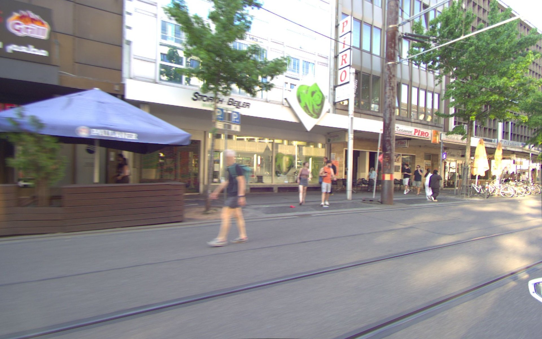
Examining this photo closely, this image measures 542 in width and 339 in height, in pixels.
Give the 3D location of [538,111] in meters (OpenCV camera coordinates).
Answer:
(22.59, -4.91, 23.68)

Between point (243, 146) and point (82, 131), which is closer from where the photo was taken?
point (82, 131)

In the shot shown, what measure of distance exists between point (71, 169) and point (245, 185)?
28.8 ft

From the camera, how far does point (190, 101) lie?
9.78 meters

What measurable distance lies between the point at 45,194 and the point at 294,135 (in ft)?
37.9

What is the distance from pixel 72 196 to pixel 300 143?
41.2 feet

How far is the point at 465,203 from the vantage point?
1280cm

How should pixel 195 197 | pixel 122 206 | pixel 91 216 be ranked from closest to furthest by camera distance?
1. pixel 91 216
2. pixel 122 206
3. pixel 195 197

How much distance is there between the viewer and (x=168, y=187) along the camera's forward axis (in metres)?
7.07

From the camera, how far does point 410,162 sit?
69.1ft

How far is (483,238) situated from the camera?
6524 mm

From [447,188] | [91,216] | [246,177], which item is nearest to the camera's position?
[246,177]

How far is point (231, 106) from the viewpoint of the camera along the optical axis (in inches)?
407

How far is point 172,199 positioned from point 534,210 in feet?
46.3

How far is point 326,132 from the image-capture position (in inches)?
623

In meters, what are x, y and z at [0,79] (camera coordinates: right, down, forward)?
(-7.72, -2.51, 7.86)

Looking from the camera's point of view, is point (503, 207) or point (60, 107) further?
point (503, 207)

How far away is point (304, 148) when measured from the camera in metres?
17.0

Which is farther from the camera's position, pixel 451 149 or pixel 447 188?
pixel 451 149

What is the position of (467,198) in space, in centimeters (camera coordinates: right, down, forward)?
(1066, 140, 1521)

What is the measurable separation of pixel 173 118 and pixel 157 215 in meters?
6.29

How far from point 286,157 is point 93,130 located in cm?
1023

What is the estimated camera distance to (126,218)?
6.50m
